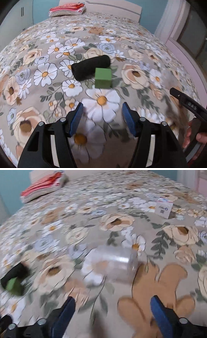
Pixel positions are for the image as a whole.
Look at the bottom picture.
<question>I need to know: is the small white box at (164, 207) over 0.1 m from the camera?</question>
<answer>Yes.</answer>
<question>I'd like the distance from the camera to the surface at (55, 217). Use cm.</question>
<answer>Around 43.5 cm.</answer>
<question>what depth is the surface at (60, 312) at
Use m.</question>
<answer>0.081 m from the camera.</answer>
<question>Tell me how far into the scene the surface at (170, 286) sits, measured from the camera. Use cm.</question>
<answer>I'd estimate 14.3 cm.</answer>
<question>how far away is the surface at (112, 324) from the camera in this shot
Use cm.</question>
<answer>Depth: 12.5 cm.</answer>
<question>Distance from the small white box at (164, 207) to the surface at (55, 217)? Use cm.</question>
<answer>I'd say 39.9 cm.</answer>
